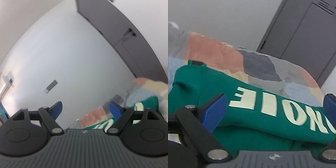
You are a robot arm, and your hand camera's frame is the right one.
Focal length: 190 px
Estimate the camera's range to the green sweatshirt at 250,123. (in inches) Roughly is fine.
roughly 16 inches
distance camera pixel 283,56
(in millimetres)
roughly 1736 millimetres
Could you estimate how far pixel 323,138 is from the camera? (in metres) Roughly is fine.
roughly 0.46 metres
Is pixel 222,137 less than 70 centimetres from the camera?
yes
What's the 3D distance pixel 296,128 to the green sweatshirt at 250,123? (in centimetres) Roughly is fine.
roughly 12 centimetres
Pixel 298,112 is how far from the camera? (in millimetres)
roughly 512 millimetres
